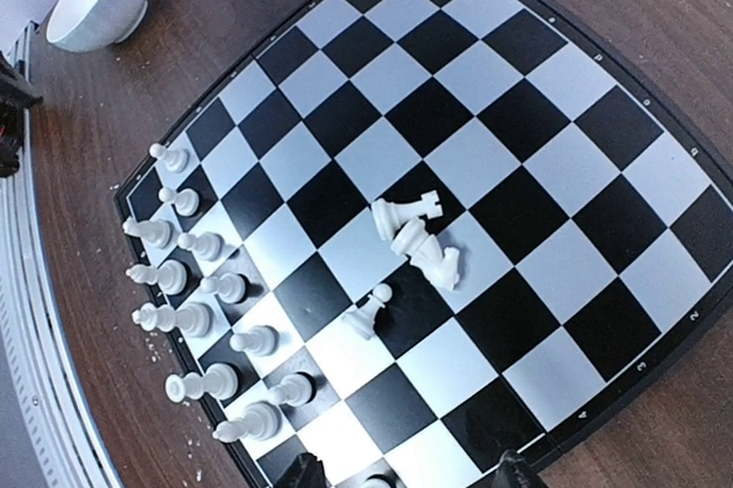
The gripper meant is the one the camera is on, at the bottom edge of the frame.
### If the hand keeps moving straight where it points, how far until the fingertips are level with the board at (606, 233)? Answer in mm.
88

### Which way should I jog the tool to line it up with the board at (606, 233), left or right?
right

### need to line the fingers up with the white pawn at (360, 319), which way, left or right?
left

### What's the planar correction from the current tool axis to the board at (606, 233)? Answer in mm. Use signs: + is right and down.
84, -28

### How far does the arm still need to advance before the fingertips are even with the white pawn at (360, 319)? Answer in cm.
8.9

